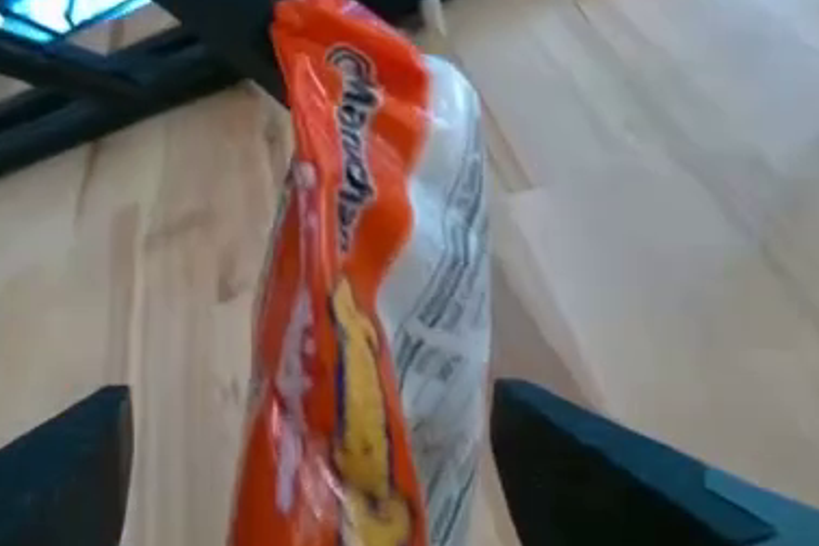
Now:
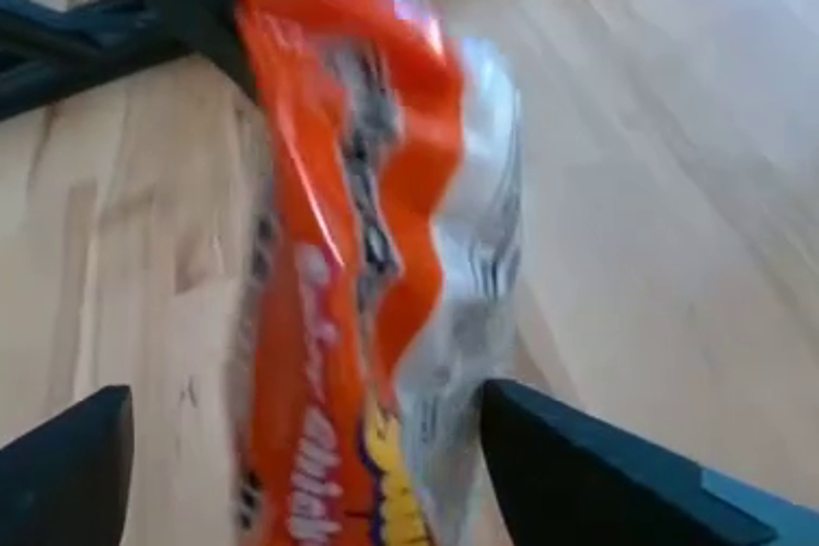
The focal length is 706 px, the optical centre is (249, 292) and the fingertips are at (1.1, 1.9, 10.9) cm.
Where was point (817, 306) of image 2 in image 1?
[815, 284]
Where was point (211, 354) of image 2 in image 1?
[250, 355]
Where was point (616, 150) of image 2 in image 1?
[622, 156]
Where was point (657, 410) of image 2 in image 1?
[669, 388]
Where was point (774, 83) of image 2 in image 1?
[771, 89]
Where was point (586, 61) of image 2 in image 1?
[593, 78]
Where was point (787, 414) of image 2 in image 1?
[790, 385]
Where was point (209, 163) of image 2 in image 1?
[244, 187]
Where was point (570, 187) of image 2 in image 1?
[582, 192]
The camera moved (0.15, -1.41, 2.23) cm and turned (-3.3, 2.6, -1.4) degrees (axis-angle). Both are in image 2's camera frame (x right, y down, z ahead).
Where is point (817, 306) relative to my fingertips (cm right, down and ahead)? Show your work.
Same point in image 1: (815, 284)
Lens distortion: small
Without the rotation = (815, 284) rotated by (3.3, -2.6, 1.4) degrees = (766, 257)
Parallax in x = 766 − 817 = -51 px
Pixels from centre = 766 − 249 = 517 px
Depth = (focal length × move right − pixels from centre × move ahead) ÷ parallax = (706 × 0.15 − 517 × 2.23) ÷ (-51) = (105.9 − 1152.91) ÷ (-51) = -1047.01 ÷ (-51) = 20.5 cm
Right of the camera ≈ 16.7 cm
Down from the camera ≈ 0.4 cm
Offset = (right, down, depth) − fingertips = (16.7, 0.4, 20.5) − (1.1, 1.9, 10.9) = (15.6, -1.5, 9.6) cm
Would closing now pinch that exact spot? no
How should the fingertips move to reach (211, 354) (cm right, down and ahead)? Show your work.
Same point in image 1: (250, 355)
Lens distortion: small
Without the rotation = (250, 355) rotated by (3.3, -2.6, 1.4) degrees = (217, 314)
Parallax in y = 314 − 354 = -40 px
Pixels from centre = 314 − 292 = 22 px
Depth = (focal length × move down − pixels from centre × move ahead) ÷ parallax = (706 × (-1.41) − 22 × 2.23) ÷ (-40) = (-995.46 − 49.06) ÷ (-40) = -1044.52 ÷ (-40) = 26.1 cm
Right of the camera = (x − centre x) × depth ÷ focal length = (211 − 249) × 26.1 ÷ 706 = -1.4 cm
Down from the camera = (y − centre y) × depth ÷ focal length = (354 − 292) × 26.1 ÷ 706 = 2.3 cm
Offset = (right, down, depth) − fingertips = (-1.4, 2.3, 26.1) − (1.1, 1.9, 10.9) = (-2.5, 0.4, 15.2) cm
Would closing now pinch that exact spot? no
